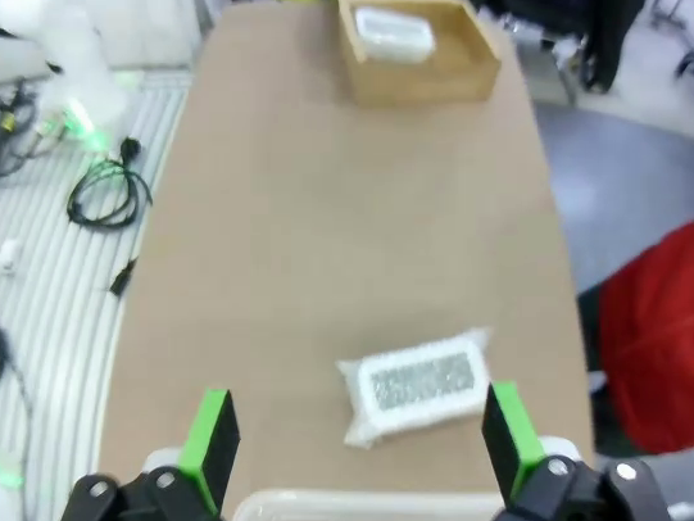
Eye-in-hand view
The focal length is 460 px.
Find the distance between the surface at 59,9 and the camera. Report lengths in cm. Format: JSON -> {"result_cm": 58.4}
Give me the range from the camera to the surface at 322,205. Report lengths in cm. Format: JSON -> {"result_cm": 63.7}
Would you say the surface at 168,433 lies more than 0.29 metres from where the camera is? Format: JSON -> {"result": true}
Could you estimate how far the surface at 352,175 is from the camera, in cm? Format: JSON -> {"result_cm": 66.6}
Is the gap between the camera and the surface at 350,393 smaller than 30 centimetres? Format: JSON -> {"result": false}
